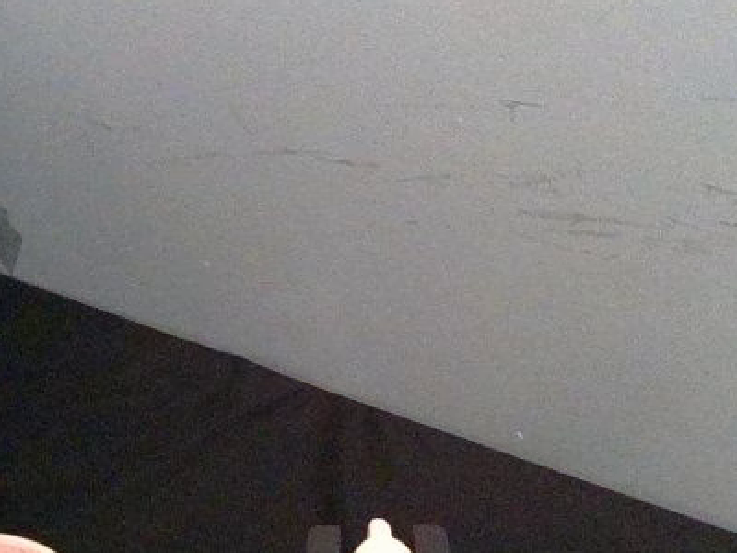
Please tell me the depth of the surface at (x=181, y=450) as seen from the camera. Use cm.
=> Approximately 47.3 cm.
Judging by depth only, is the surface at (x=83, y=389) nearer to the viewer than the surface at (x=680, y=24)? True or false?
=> False.
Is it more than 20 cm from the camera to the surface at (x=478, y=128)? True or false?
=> True.
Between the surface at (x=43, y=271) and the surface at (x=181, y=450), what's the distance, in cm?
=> Approximately 39.5 cm.
